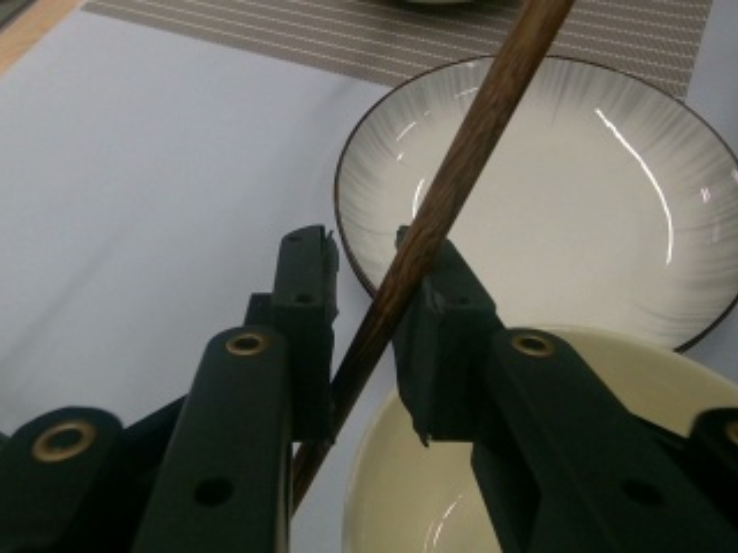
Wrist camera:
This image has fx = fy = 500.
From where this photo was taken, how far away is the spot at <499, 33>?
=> Approximately 34.7 cm.
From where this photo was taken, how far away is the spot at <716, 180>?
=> Approximately 23.8 cm.
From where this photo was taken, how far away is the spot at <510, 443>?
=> Approximately 7.2 cm.
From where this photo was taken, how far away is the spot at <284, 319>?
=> Approximately 8.2 cm.
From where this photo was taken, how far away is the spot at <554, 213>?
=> Approximately 26.0 cm.
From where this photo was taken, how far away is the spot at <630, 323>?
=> Approximately 22.3 cm.
